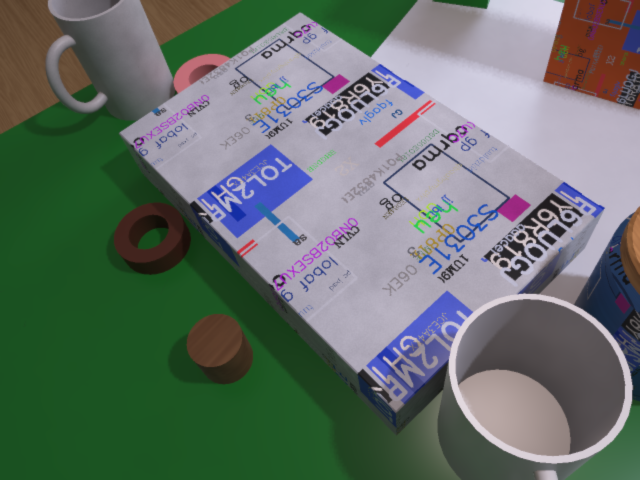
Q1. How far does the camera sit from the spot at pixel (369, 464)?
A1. 36.8 centimetres.

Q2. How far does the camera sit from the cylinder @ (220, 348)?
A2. 38.4 centimetres.

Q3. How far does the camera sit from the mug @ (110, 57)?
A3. 49.2 centimetres.

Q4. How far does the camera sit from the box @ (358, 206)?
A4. 40.7 centimetres.

